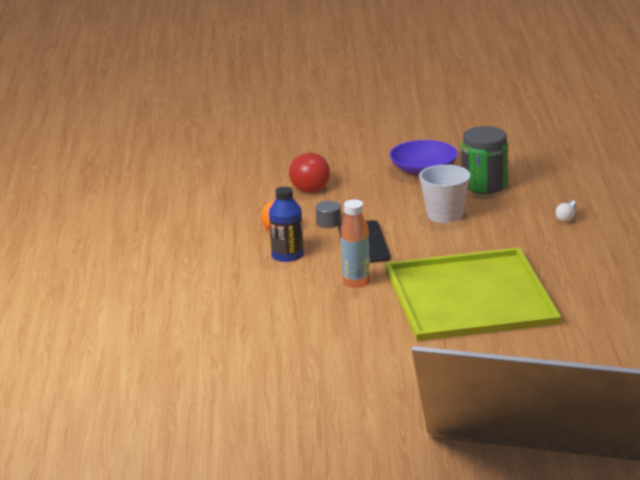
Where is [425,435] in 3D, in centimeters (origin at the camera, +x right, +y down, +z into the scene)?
(15.3, 28.3, 262.8)

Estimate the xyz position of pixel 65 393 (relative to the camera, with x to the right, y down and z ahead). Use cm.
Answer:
(-38.9, 23.5, 277.6)

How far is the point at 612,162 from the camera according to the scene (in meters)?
3.453

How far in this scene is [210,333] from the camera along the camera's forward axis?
292.5 cm

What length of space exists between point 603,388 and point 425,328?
1.709 ft

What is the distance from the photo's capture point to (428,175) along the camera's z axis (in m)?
3.275

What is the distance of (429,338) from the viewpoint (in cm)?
287.4

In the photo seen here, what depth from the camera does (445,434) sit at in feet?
8.561

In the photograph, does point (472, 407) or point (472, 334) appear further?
point (472, 334)

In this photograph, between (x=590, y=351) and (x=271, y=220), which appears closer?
(x=590, y=351)

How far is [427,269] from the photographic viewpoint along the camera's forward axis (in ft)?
10.122

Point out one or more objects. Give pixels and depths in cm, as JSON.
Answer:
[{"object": "cylinder", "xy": [328, 214], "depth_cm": 323.7}, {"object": "bottle", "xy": [355, 246], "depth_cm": 300.9}]

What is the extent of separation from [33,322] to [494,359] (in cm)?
89.2

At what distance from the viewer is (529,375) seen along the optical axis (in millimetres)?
2447

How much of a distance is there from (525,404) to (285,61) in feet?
5.473

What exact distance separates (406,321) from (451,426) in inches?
14.63

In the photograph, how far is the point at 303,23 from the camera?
422.6cm
